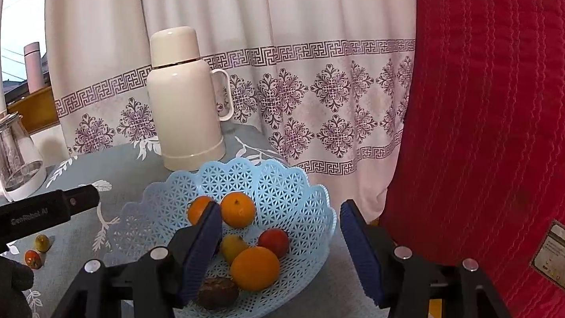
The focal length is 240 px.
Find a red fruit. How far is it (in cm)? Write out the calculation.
Pixel: (273, 239)
Opposite edges: (262, 233), (289, 249)
Span in pixels = √((289 - 262)² + (249 - 233)²) = 31 px
True span ≈ 2.9 cm
Distance = focal length × true span / span in pixels = 240 × 2.9 / 31 = 22.5 cm
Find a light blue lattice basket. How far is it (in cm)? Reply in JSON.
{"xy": [295, 206], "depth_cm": 25.0}
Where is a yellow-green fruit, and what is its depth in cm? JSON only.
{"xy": [231, 246], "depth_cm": 20.4}
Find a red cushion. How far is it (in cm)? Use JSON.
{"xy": [484, 162], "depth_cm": 61.3}
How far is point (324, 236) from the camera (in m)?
0.184
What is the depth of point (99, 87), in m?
0.518
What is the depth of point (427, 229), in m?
0.851
